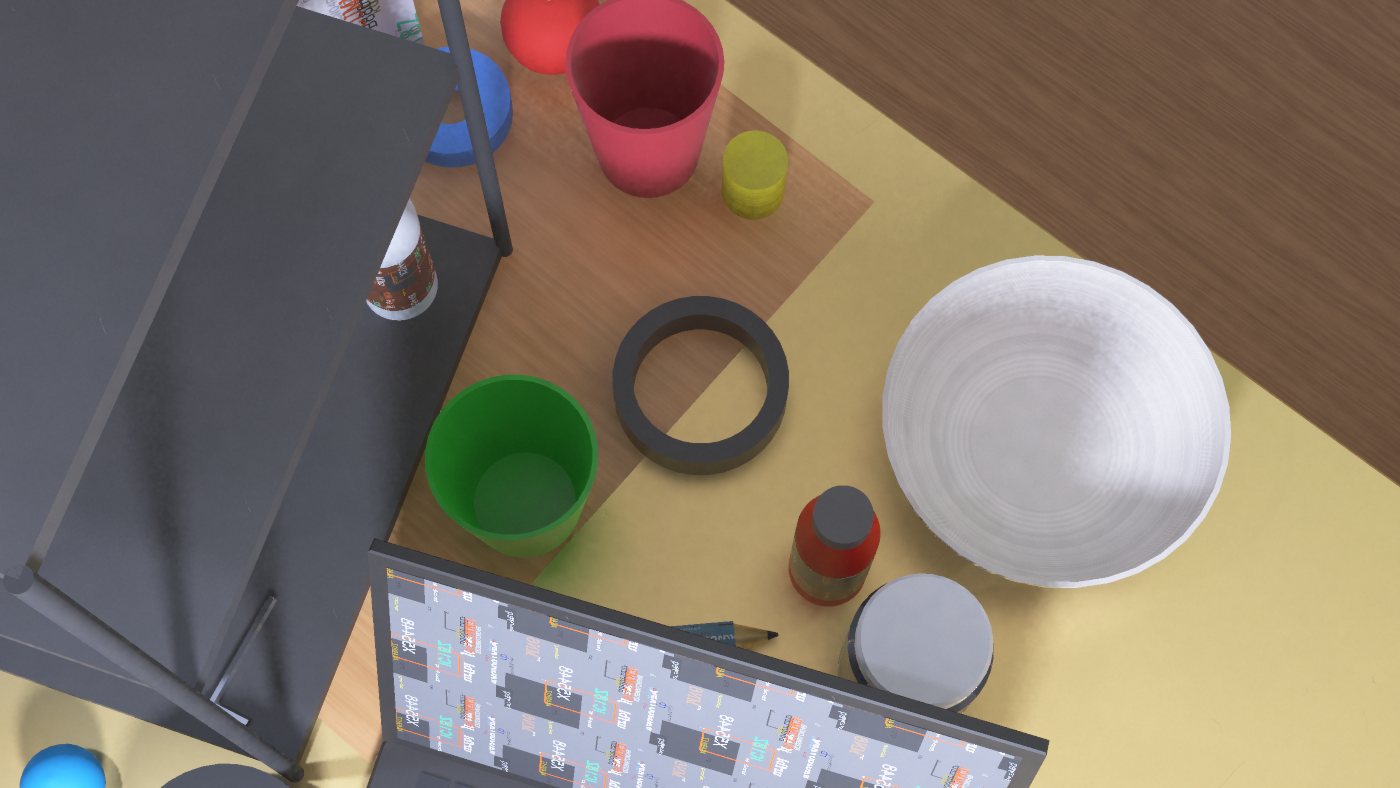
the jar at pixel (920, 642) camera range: 38 in
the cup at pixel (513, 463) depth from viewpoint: 43 in
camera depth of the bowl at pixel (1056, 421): 43 in
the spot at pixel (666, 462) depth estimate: 43 in
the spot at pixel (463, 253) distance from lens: 44 in
